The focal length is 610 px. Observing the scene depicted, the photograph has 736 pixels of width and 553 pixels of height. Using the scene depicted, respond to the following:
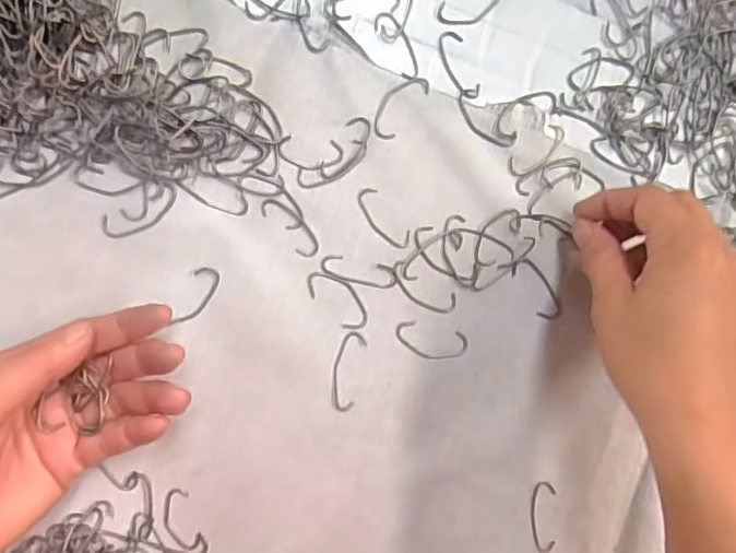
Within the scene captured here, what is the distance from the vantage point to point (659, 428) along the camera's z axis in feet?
0.804

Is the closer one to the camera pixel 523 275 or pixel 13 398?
pixel 13 398

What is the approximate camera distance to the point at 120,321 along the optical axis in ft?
0.897

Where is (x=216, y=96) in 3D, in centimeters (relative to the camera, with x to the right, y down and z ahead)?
(-7.6, -9.0, 30.6)

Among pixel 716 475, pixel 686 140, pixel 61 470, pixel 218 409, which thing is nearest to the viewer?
pixel 716 475

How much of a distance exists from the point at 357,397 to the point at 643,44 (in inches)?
9.73

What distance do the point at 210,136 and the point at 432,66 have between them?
121 mm

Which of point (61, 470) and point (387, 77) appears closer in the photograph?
point (61, 470)

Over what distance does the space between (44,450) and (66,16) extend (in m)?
0.202

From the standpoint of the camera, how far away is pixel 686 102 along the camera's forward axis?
338mm

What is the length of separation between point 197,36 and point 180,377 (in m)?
0.170

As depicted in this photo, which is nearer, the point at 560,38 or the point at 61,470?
the point at 61,470

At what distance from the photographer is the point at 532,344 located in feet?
1.072

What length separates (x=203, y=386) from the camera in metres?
0.303

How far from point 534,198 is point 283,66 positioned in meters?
0.149

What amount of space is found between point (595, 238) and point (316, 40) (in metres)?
0.173

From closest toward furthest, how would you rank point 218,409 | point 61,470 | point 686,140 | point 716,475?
point 716,475
point 61,470
point 218,409
point 686,140

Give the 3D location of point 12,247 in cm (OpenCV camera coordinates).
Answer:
(-17.1, -1.4, 29.4)

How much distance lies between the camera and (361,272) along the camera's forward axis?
1.039 ft

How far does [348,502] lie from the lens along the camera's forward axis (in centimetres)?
31.3

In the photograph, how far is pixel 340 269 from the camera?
0.315 meters

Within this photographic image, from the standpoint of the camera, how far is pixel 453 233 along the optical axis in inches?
12.72

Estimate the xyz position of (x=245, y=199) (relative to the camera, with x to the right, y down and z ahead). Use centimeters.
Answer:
(-6.2, -3.9, 30.9)
